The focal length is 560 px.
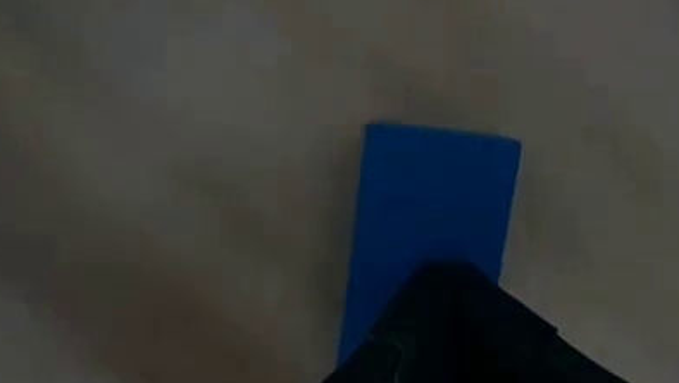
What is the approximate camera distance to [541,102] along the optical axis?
9.5 centimetres

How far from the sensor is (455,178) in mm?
94

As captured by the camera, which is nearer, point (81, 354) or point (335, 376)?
point (335, 376)

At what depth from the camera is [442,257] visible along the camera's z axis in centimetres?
9.7

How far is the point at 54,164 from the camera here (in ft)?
0.35

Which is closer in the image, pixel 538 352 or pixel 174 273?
pixel 538 352

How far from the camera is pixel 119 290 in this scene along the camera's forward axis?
0.11 m

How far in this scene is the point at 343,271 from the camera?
0.10 m

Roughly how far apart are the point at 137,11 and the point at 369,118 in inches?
1.72

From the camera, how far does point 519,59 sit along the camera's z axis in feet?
0.31

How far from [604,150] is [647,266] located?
0.02 m

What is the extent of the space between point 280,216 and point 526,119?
48mm

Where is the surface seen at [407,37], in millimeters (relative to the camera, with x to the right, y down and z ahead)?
(12, -26, 95)

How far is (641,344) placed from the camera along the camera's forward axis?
0.337 feet

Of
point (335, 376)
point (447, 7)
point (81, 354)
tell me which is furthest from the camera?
point (81, 354)

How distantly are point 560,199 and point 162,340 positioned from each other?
0.263 ft

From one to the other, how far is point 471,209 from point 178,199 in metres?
0.05

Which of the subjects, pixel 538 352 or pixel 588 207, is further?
pixel 588 207

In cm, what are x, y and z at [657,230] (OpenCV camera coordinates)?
(5.8, 0.7, 9.8)

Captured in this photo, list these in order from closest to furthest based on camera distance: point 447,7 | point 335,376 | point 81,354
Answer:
point 335,376
point 447,7
point 81,354

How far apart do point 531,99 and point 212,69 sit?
0.06 metres

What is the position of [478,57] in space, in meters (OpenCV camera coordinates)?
(0.024, -0.023, 0.095)

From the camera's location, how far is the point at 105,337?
0.11m
